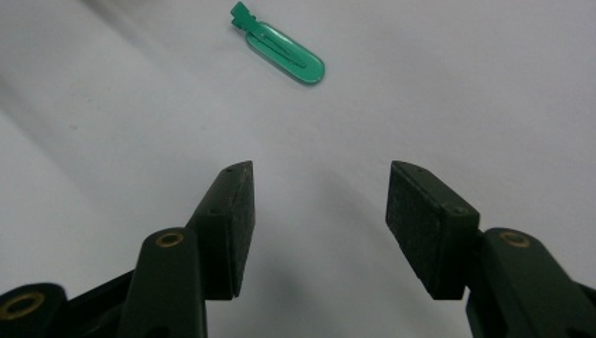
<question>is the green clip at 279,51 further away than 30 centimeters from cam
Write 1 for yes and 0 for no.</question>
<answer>0</answer>
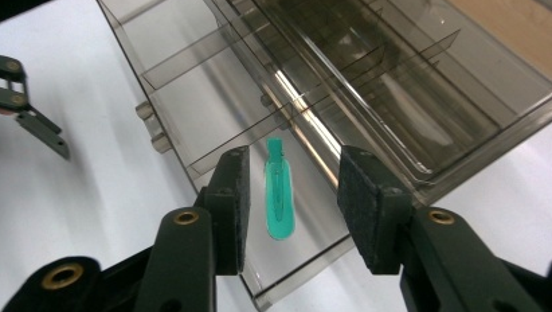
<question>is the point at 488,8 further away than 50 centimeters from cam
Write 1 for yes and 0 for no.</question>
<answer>0</answer>
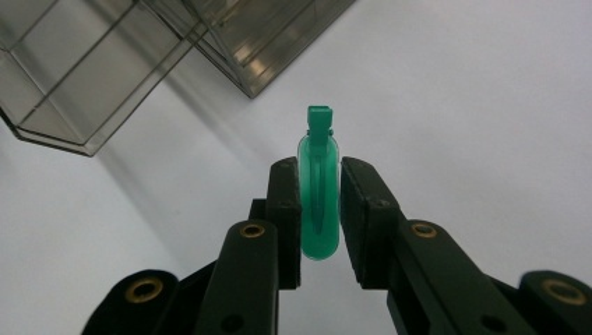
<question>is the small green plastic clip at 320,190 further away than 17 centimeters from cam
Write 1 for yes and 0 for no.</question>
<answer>0</answer>
